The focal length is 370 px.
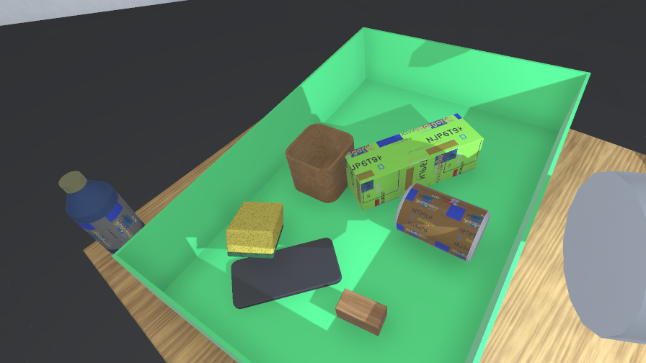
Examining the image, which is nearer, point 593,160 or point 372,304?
point 372,304

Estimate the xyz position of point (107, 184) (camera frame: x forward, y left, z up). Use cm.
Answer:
(54.4, 32.0, -0.5)

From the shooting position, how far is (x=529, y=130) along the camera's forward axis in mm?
656

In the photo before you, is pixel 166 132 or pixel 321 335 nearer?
pixel 321 335

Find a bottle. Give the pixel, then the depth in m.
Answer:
(99, 211), 0.520 m

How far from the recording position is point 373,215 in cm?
57.6

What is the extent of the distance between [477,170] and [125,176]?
1853mm

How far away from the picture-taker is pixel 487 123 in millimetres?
679

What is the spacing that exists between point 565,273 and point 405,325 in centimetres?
25.2

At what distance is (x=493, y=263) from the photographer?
500mm

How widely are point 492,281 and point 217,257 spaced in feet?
1.294

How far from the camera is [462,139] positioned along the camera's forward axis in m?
0.561

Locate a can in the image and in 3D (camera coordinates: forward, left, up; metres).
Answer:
[442, 220], at (0.476, -0.155, -0.051)

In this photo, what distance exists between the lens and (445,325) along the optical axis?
45.5cm

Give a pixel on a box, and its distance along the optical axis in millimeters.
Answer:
(412,160), 546 millimeters

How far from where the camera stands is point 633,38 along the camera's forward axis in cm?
218.4

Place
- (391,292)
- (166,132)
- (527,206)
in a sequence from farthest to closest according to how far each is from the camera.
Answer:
1. (166,132)
2. (527,206)
3. (391,292)

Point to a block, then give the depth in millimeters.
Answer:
(361,311), 448 millimeters

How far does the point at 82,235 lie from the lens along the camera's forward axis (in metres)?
1.703

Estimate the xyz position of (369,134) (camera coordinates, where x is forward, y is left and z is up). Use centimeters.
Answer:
(69.9, -8.9, 9.0)

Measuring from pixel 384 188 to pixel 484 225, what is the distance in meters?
0.152
